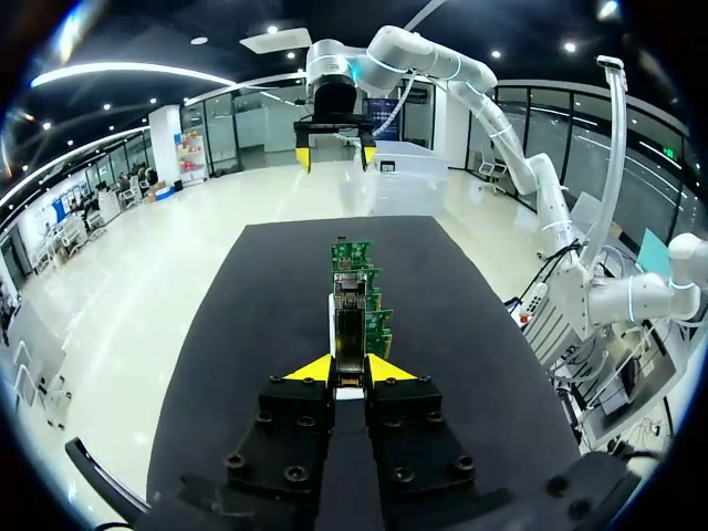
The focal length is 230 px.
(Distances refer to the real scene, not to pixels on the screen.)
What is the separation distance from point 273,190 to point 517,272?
3721 millimetres

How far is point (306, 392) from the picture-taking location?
81mm

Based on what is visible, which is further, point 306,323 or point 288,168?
point 288,168

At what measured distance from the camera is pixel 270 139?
468.5 cm

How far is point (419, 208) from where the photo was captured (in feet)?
8.458

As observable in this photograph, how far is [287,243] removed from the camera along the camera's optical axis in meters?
0.667

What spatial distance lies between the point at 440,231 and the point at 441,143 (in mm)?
5169

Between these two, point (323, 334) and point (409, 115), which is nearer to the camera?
point (323, 334)

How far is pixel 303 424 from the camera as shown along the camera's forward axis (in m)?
0.069

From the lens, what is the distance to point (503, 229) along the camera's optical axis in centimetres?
270.0

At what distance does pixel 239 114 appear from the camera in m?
4.179

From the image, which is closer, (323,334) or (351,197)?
(323,334)

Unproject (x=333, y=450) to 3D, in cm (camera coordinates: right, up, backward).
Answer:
(-3.0, -23.7, -23.6)

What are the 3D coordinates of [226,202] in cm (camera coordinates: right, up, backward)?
(-214.9, 109.5, -331.5)

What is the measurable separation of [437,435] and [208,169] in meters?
6.498

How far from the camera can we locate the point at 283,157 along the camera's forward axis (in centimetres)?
490.9

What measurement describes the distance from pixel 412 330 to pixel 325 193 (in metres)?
3.308

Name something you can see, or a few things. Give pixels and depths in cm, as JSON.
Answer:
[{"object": "optical module", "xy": [350, 325], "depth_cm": 12.1}]
